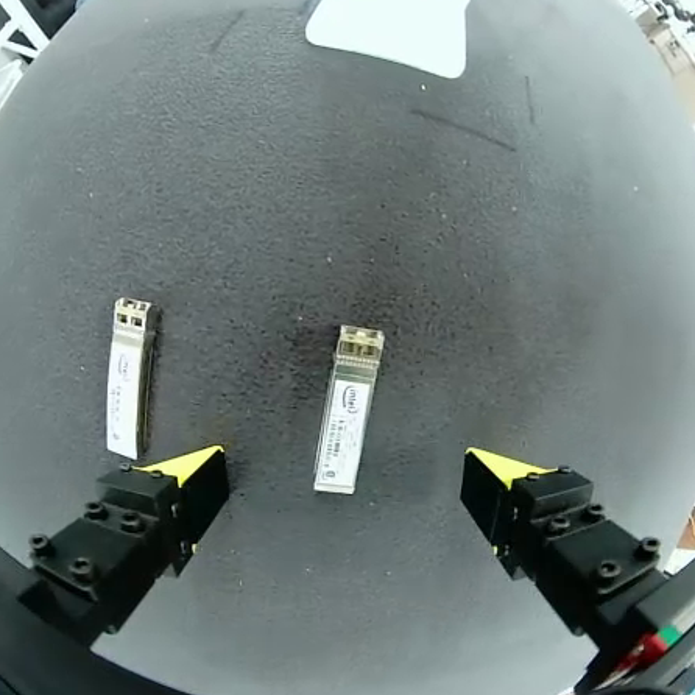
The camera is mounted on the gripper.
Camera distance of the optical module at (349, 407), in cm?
Roughly 10.4cm from the viewpoint.
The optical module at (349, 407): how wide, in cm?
I'd say 1.5cm.
